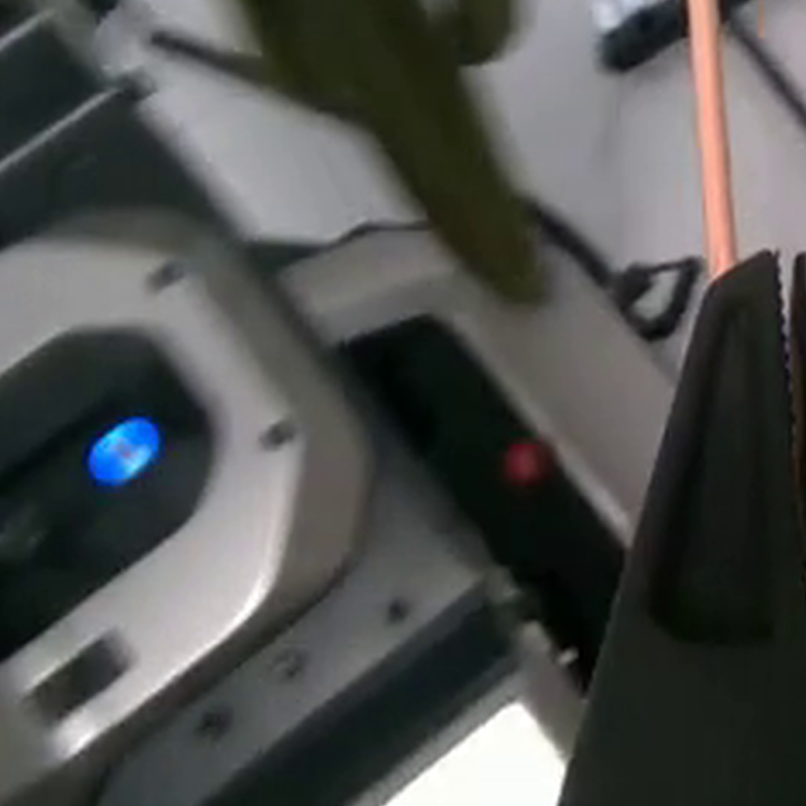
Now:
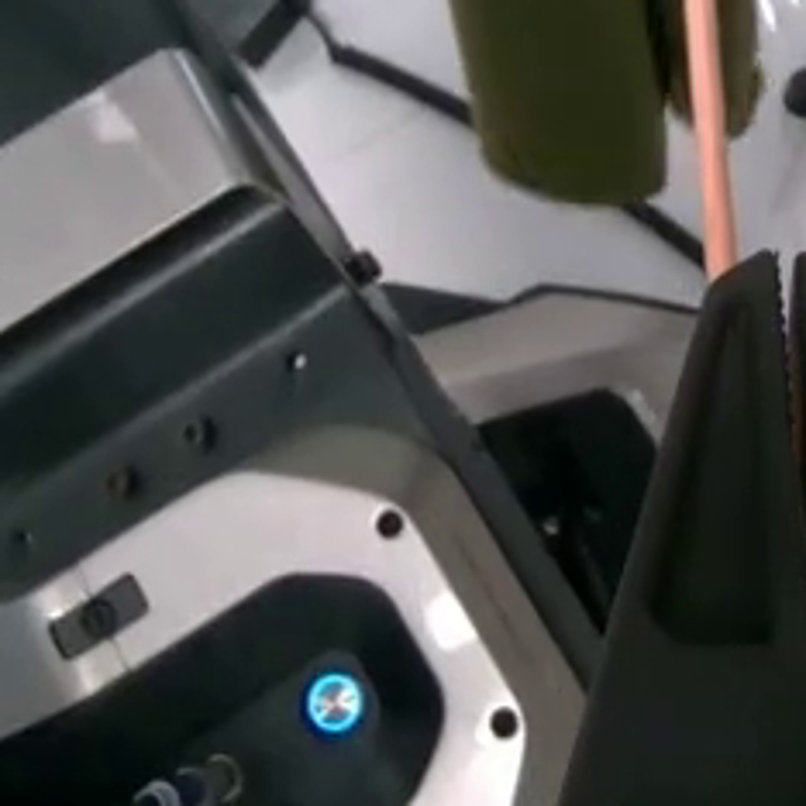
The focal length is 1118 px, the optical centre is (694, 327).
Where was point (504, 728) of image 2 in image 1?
[282, 437]
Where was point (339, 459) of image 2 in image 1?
[108, 227]
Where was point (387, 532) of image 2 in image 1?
[160, 283]
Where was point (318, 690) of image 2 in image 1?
[106, 441]
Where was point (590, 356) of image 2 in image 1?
[415, 284]
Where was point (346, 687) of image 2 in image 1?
[132, 434]
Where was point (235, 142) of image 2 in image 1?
out of view
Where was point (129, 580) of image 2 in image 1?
out of view
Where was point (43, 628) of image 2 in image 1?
out of view
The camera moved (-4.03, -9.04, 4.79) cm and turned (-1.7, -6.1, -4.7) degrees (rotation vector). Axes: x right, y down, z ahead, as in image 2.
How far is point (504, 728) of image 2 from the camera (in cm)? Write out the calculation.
Same point in image 1: (282, 437)
Lens distortion: small
Without the rotation = (282, 437) rotated by (1.7, 6.1, 4.7) degrees = (407, 372)
Parallax in y = 372 - 728 = -356 px
Pixels from centre = 372 - 327 = 45 px
Depth = (focal length * move down - pixels from centre * move ahead) / parallax = (1118 * (-9.04) - 45 * 4.79) / (-356) = (-10106.72 - 215.55) / (-356) = -10322.27 / (-356) = 29.0 cm
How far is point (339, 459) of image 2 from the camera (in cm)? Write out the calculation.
Same point in image 1: (108, 227)
Lens distortion: small
Without the rotation = (108, 227) rotated by (1.7, 6.1, 4.7) degrees = (261, 158)
Parallax in y = 158 - 459 = -301 px
Pixels from centre = 158 - 327 = -169 px
Depth = (focal length * move down - pixels from centre * move ahead) / parallax = (1118 * (-9.04) - (-169) * 4.79) / (-301) = (-10106.72 - (-809.51)) / (-301) = -9297.21 / (-301) = 30.9 cm
